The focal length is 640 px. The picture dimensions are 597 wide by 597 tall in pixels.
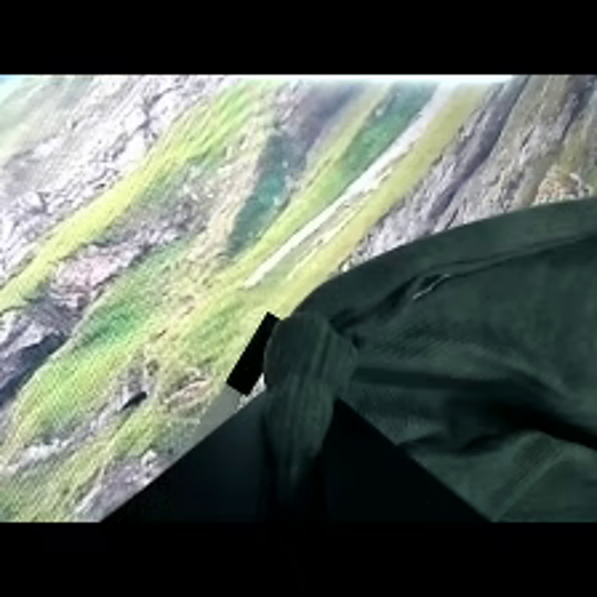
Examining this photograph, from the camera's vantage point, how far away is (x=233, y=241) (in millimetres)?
305

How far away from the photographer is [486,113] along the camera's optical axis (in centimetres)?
32.7

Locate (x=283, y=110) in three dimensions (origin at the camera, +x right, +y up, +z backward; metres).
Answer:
(0.002, 0.095, -0.305)

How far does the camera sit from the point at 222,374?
0.309m

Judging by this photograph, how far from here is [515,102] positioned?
33.0cm

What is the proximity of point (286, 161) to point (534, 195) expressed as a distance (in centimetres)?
13.5

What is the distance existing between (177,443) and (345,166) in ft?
0.516

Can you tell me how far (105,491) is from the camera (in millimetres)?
303

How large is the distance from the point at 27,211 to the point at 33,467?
0.117 m

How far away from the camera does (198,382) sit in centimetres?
30.7

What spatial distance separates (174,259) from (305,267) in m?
0.063

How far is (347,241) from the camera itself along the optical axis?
1.040 feet

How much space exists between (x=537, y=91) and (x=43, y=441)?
0.300 m

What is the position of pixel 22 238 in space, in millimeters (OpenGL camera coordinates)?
(-114, 31, -286)

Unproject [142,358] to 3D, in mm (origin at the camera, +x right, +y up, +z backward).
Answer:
(-64, -23, -301)

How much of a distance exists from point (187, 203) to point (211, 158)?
24mm

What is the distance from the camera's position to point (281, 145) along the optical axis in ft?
1.004

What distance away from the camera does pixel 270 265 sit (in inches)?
12.20
